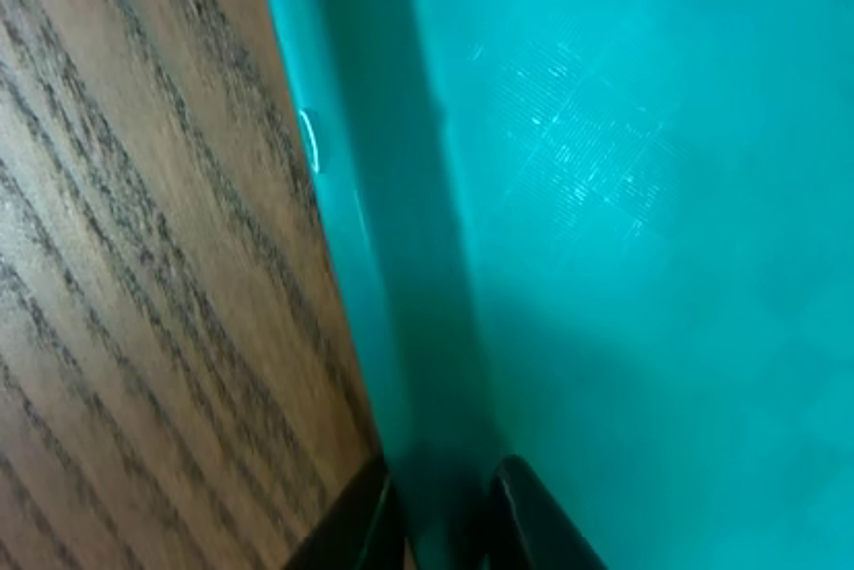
Looking through the gripper camera, what's the vertical distance between the gripper's aim line and the teal tray at (704, 104)?
Answer: Up 50 millimetres
Is the teal tray at (704, 104) still farther away than 8.8 millimetres along the line the tool tip is pointing? Answer yes or no.
Answer: Yes
is the gripper right of the teal tray at (704, 104)
Answer yes or no.
Answer: No
